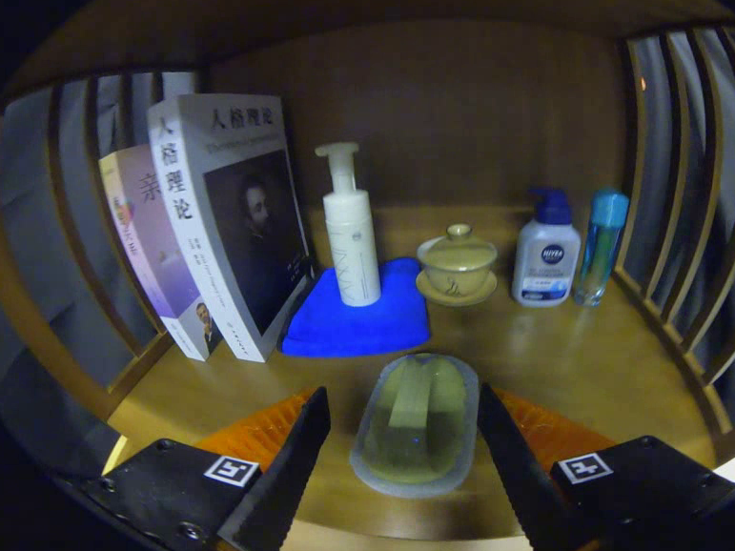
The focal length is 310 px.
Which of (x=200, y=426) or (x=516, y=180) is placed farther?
(x=516, y=180)

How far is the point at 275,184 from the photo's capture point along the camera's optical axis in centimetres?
29.7

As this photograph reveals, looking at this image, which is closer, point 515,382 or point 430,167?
point 515,382

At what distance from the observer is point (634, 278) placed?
259 millimetres

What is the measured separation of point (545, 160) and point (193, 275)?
36.4 centimetres

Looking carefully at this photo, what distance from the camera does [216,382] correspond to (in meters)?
0.249

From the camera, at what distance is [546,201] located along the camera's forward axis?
229mm

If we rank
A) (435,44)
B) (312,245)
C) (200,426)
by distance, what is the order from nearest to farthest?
(200,426), (435,44), (312,245)

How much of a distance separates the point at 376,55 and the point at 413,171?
0.535ft

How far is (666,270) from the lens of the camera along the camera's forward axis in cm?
19.4

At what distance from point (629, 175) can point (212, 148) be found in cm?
40.8

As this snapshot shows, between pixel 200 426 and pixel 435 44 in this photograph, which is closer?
pixel 200 426

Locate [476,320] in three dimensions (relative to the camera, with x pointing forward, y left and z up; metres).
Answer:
(0.283, -0.103, -0.050)

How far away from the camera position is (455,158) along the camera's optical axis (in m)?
0.305

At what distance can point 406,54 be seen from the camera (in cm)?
25.2

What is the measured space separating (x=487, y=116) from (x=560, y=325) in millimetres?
255

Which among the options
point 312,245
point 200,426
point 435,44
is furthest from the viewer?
point 312,245

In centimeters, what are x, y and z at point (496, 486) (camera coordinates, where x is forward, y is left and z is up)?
(13.4, -7.1, -14.7)

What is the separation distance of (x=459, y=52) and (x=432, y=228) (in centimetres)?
23.8

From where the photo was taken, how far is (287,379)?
24.8cm

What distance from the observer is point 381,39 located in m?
0.246

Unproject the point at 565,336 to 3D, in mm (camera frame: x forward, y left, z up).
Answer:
(239, -178, -65)
